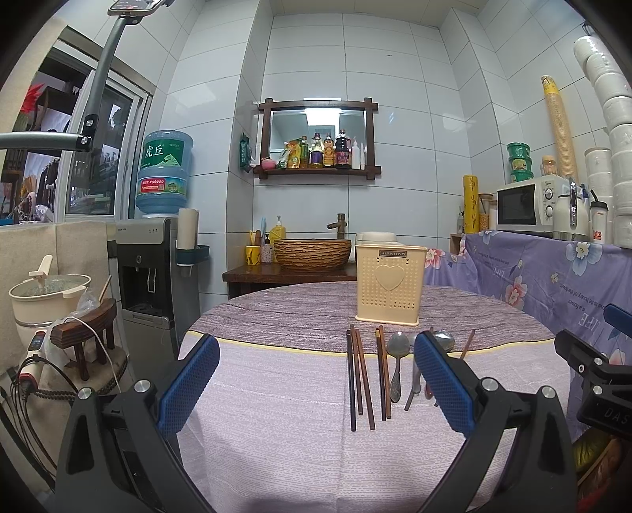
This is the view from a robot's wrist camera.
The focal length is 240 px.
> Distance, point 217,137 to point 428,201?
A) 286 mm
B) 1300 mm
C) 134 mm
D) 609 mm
B
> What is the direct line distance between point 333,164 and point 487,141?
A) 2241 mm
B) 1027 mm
B
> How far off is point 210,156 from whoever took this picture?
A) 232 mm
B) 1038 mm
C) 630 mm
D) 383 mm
B
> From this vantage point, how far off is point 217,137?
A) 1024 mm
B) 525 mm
A
